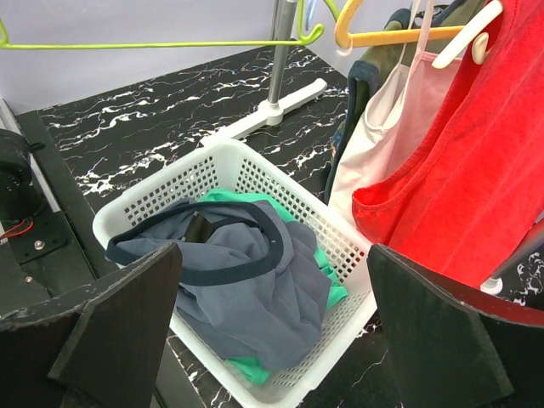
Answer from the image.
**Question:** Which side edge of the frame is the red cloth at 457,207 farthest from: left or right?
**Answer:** Left

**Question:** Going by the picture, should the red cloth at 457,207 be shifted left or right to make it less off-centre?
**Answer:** Left

